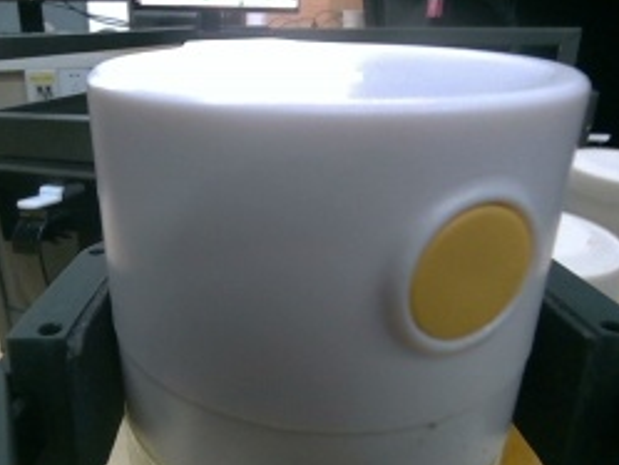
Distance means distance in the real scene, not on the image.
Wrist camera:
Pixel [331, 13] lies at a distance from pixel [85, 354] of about 228 cm.
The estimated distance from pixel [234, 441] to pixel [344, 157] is 4 cm.
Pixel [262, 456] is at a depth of 6 cm.
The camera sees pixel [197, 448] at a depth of 7 cm.
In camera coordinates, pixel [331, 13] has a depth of 216 cm.
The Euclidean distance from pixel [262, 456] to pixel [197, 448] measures 1 cm.
